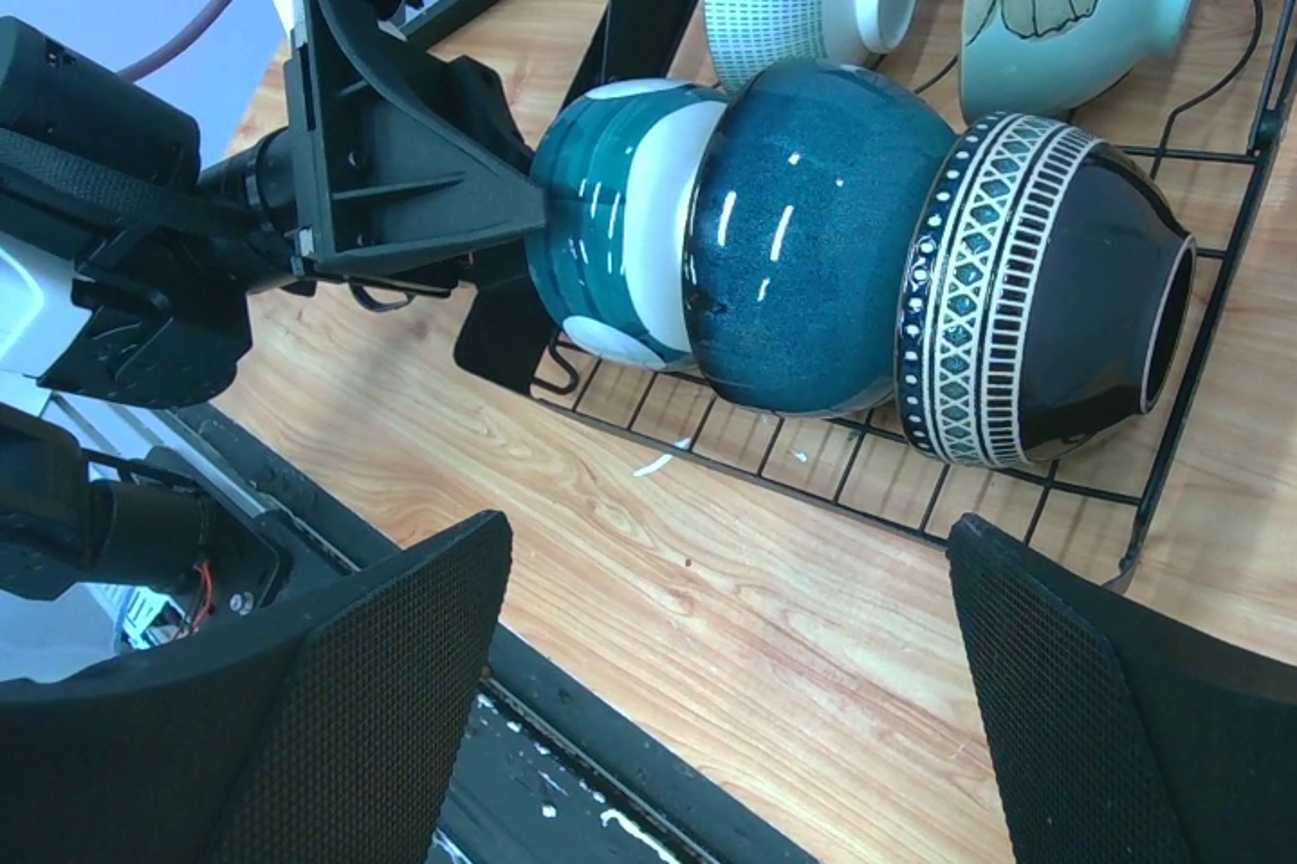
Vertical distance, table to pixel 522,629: 0.0 centimeters
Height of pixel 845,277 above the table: 11.6 centimeters
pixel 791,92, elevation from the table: 12.9 centimeters
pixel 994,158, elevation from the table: 11.6 centimeters
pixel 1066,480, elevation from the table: 0.0 centimeters
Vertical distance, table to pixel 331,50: 17.1 centimeters
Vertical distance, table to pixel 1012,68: 8.1 centimeters
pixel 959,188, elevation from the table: 12.0 centimeters
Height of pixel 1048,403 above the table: 9.1 centimeters
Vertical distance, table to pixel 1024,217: 11.6 centimeters
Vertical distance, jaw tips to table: 17.2 centimeters
